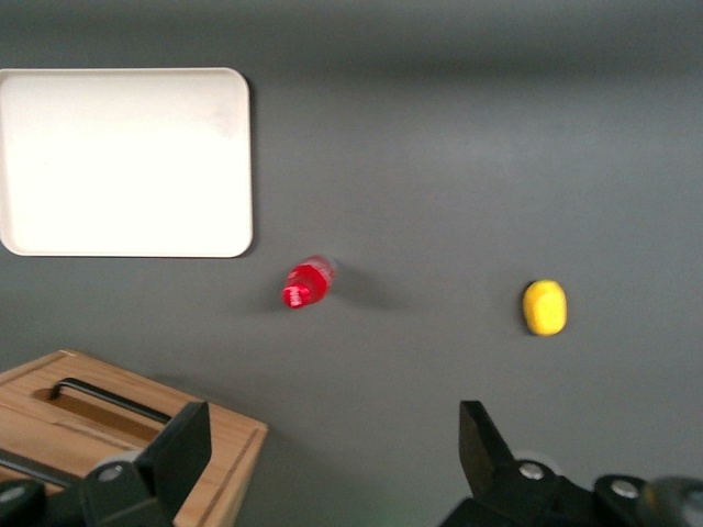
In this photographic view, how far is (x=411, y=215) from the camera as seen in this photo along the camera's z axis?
0.616 meters

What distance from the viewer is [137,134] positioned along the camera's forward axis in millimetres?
611

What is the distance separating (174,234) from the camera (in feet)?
2.054

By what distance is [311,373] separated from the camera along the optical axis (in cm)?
64.9

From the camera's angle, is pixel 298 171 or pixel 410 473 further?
pixel 410 473

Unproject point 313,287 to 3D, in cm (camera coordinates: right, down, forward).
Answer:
(-4.8, 2.6, 47.5)

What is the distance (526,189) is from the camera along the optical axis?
607mm

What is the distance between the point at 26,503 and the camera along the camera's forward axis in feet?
0.293

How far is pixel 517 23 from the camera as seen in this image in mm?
580

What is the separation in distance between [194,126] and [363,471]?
0.584 meters

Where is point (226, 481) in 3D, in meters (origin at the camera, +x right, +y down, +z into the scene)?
(-0.158, 0.264, 0.509)

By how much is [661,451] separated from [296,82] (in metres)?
0.787

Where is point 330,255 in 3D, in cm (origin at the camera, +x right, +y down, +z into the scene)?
(-3.9, -1.3, 62.6)

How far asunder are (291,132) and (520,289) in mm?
404

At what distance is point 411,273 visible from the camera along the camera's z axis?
626mm

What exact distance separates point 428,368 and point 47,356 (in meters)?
0.562

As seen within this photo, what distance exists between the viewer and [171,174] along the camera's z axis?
24.25 inches

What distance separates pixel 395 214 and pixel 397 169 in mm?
64

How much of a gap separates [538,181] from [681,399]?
40.3 centimetres

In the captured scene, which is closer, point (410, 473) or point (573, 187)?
point (573, 187)
